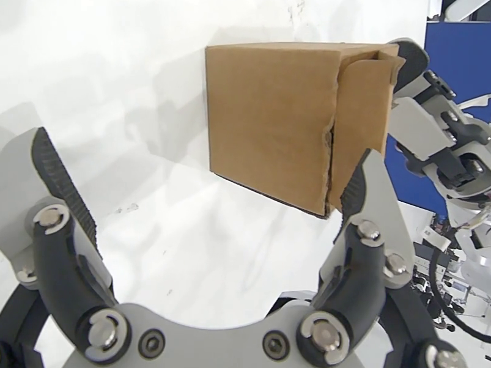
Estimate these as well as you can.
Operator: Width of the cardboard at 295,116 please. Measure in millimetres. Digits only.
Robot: 97
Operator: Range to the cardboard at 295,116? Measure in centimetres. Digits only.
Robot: 14.2
